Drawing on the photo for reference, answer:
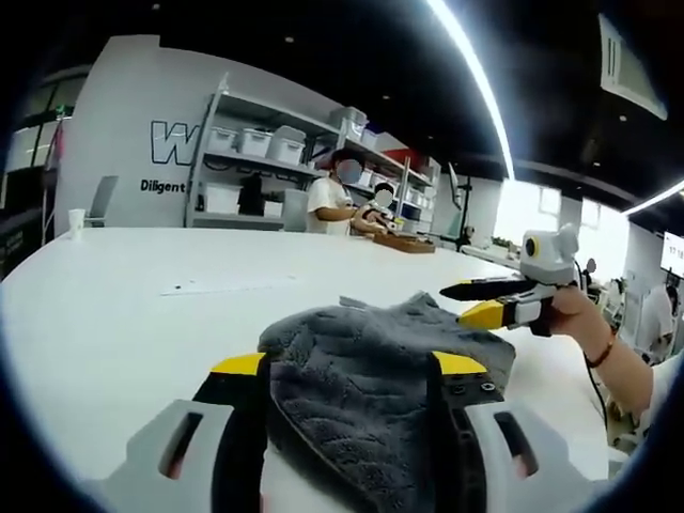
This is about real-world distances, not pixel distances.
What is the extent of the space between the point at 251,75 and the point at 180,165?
1388mm

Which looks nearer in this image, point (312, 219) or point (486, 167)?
point (312, 219)

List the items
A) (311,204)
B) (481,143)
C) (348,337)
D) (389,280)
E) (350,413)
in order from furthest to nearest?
(481,143) > (311,204) > (389,280) > (348,337) > (350,413)

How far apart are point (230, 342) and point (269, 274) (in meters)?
0.250

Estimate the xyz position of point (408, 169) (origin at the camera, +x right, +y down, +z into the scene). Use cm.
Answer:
(105.9, -146.7, 351.9)

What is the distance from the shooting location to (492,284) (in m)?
0.266

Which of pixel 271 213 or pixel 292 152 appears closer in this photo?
pixel 292 152

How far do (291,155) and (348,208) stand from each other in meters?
0.998

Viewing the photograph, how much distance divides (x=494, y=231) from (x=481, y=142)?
90.59 inches

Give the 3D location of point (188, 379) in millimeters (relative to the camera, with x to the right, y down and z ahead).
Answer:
(-132, 103, 134)

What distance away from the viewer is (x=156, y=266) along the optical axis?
1.067 feet

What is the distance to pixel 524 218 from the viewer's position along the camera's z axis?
417.4 centimetres

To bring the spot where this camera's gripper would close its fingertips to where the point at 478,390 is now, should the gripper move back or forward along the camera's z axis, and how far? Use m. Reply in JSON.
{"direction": "back", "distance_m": 0.057}

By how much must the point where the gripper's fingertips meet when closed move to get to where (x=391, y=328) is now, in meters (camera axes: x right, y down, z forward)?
(0.040, 0.009, 0.053)

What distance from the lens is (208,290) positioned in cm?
30.6

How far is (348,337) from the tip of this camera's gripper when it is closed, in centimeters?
3.2

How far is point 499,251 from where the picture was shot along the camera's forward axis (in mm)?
2815

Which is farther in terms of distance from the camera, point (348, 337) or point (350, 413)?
point (348, 337)

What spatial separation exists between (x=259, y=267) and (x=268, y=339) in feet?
1.142

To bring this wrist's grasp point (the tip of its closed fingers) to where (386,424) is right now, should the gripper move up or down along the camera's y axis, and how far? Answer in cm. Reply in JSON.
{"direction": "down", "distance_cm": 4.7}

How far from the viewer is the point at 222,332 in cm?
21.7

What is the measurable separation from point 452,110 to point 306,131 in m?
2.279

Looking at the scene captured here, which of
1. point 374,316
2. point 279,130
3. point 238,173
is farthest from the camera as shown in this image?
point 238,173

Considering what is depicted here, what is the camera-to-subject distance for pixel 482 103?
2.216m

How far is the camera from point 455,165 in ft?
16.078

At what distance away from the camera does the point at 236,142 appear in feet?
5.920

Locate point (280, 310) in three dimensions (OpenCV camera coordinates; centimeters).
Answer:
(-9.2, 7.6, 30.4)
